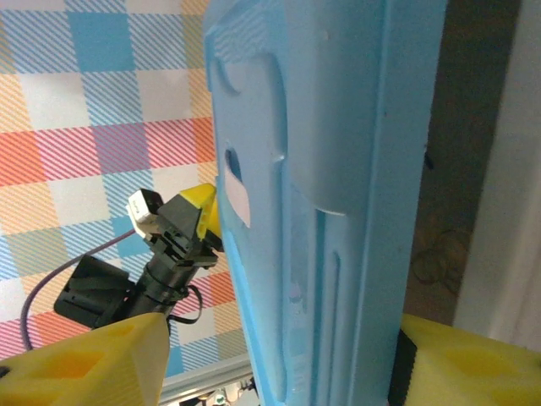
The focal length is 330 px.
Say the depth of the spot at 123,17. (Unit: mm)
537
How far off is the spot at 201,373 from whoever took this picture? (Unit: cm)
80
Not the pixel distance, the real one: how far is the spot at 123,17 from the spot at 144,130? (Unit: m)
0.18
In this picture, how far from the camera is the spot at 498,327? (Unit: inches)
11
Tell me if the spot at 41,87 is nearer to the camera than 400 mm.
no
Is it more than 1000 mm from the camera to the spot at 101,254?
no
